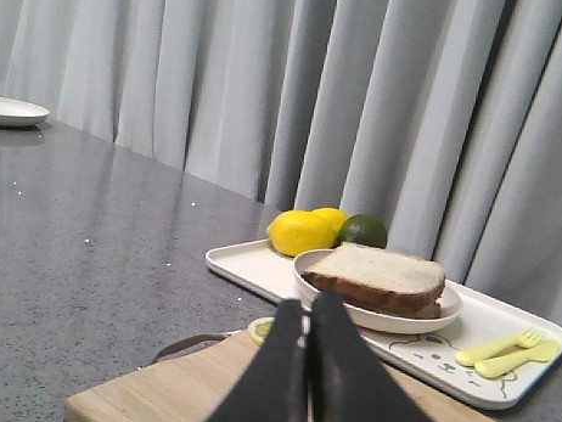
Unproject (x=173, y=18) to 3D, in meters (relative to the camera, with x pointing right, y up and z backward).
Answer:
(-0.207, 0.371, -1.148)

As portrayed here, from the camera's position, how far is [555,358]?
618mm

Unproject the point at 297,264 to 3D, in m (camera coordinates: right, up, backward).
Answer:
(0.019, -0.061, -0.693)

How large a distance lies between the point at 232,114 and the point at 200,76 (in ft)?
0.46

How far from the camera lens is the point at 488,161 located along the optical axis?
2.619 feet

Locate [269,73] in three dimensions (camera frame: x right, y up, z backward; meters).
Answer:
(-0.021, 0.244, -1.054)

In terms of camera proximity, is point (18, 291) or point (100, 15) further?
point (100, 15)

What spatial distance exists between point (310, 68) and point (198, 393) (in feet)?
2.28

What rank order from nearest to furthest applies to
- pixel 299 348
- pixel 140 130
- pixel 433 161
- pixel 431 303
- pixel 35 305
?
1. pixel 299 348
2. pixel 35 305
3. pixel 431 303
4. pixel 433 161
5. pixel 140 130

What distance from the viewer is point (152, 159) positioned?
1.23 meters

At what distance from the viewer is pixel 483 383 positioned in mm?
551

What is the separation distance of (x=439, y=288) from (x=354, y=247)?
124 mm

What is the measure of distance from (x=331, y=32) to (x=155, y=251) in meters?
0.49

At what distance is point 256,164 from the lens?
42.55 inches

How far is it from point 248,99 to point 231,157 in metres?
0.12

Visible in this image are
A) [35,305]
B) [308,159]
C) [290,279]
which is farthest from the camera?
[308,159]

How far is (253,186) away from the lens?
3.554 feet

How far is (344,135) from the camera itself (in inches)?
39.15

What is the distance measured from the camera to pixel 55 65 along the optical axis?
1.43 metres

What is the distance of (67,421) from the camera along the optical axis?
398mm

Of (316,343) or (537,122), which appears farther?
(537,122)

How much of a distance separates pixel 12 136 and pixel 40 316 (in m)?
0.76

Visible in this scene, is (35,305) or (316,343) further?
(35,305)
